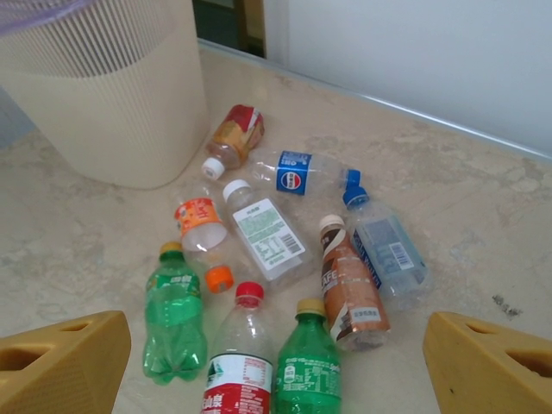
Q: Tell me how far into the scene pixel [13, 161] sits, measured from the camera. (in centimeters)
A: Its depth is about 57.4 centimeters.
Q: Estimate how far from the lens pixel [453, 174] is. (in centimeters)
A: About 51.4 centimeters.
Q: Quick one: depth of pixel [350, 366]? (in centimeters)
A: It's roughly 35.7 centimeters from the lens.
